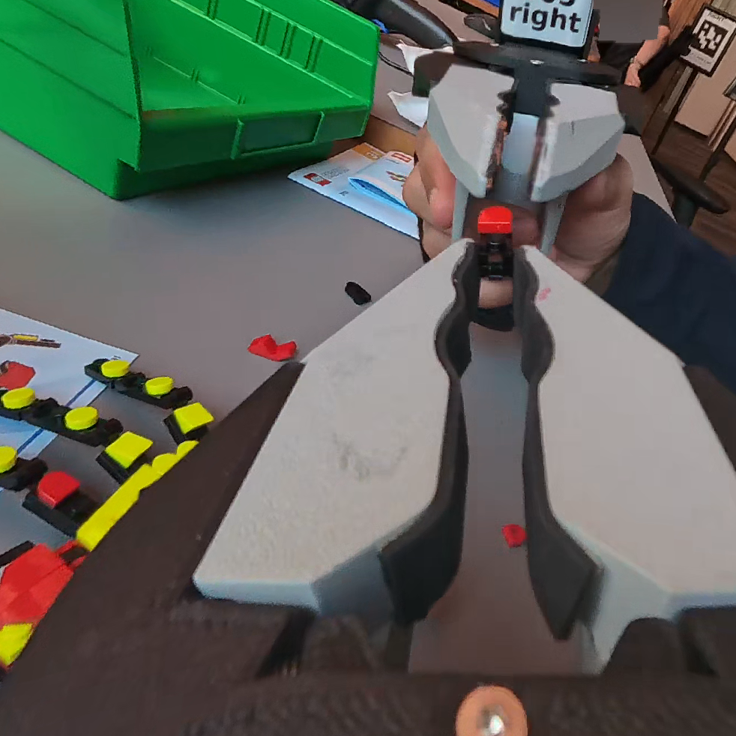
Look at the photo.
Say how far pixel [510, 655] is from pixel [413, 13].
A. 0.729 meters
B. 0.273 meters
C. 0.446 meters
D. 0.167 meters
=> A.
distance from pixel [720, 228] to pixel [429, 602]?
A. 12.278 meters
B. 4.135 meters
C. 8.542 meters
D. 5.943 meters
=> B.
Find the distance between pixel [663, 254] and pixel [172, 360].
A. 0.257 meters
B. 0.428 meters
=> A.
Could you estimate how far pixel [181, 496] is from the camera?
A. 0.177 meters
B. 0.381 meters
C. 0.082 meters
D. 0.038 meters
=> C.
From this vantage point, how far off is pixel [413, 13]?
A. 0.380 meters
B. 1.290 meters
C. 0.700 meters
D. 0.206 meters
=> C.
